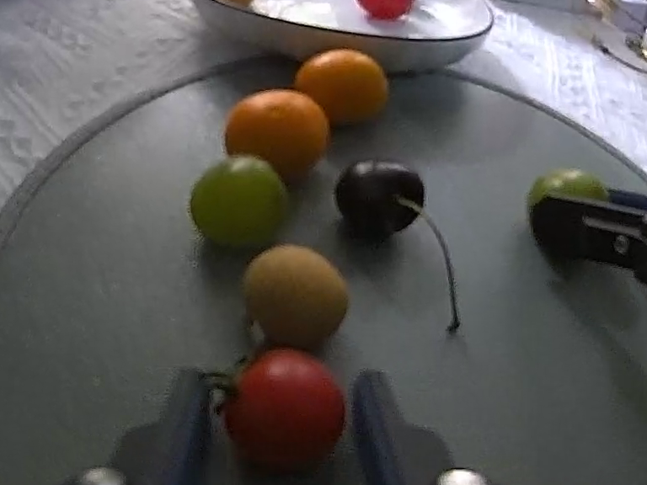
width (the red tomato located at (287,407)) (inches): 1.0
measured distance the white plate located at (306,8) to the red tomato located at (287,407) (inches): 9.9
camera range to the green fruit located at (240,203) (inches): 5.8
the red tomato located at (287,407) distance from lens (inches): 4.2
